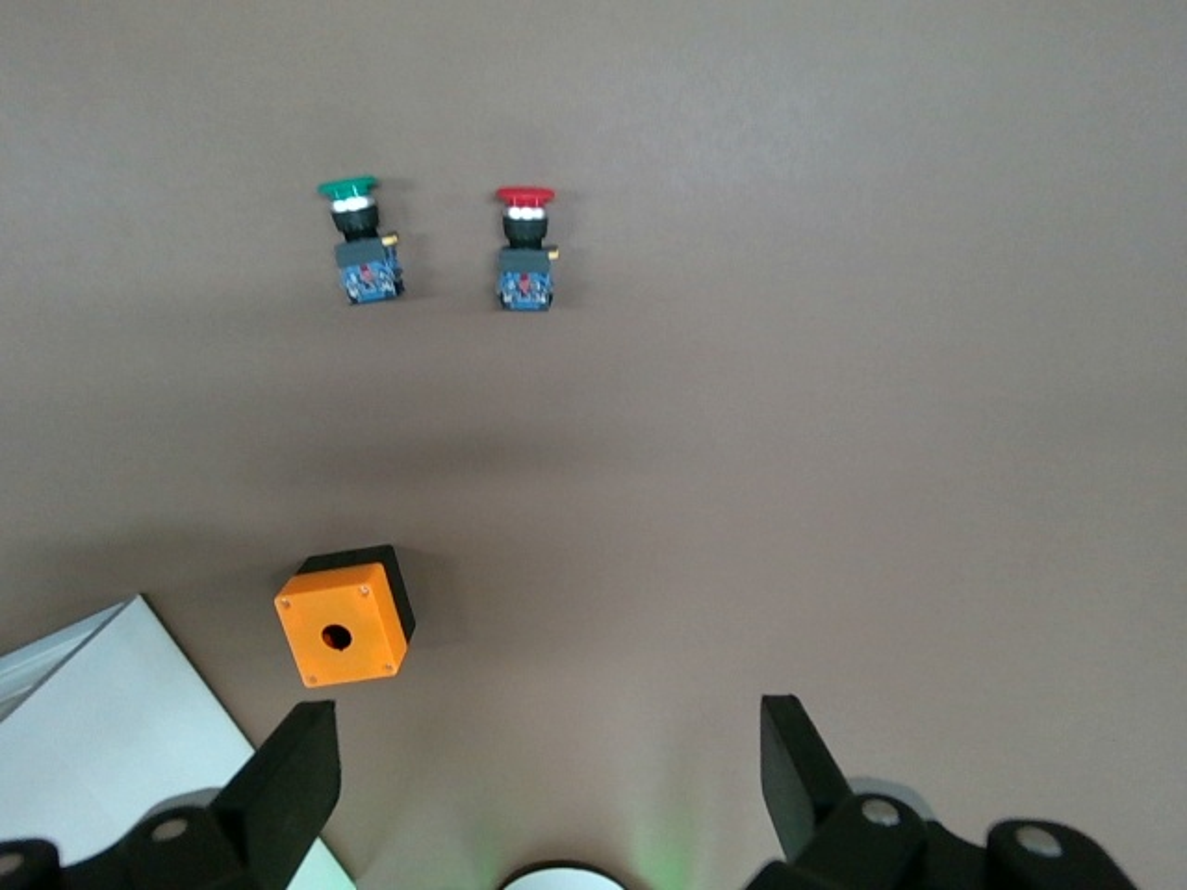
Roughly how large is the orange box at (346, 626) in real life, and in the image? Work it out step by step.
Physical size ≈ 9.7 cm
Edge pixels: (334, 553), (356, 679)
Apparent size = sqrt((356 - 334)^2 + (679 - 553)^2) = 128 px
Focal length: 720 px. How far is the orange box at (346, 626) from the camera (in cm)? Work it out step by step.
Depth = focal length * physical size / apparent size = 720 * 9.7 / 128 = 54.6 cm
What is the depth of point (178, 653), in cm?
58.2
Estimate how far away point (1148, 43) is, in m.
0.446
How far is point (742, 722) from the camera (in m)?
0.618
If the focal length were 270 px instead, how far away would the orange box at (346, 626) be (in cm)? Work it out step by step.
Depth = focal length * physical size / apparent size = 270 * 9.7 / 128 = 20.5 cm
